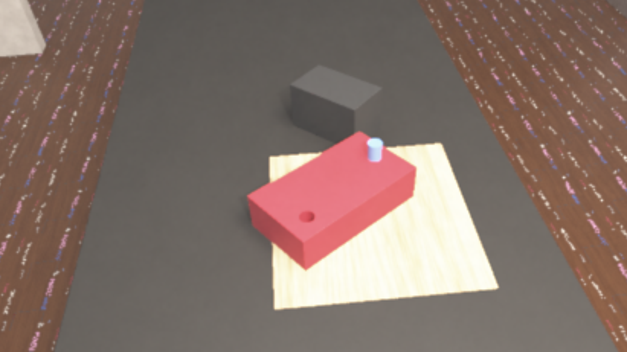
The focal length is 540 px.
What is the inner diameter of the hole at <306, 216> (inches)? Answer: around 0.7 inches
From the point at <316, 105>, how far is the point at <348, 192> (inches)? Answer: around 7.0 inches
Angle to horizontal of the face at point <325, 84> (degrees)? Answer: around 0°
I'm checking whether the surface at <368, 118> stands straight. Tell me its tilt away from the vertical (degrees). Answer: around 0°
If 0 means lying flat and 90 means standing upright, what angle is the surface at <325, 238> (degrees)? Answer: around 89°
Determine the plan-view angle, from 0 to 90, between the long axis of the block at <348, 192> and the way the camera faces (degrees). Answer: around 51°
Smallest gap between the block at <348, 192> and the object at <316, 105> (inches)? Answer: around 0.8 inches
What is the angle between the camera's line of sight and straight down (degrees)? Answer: around 50°
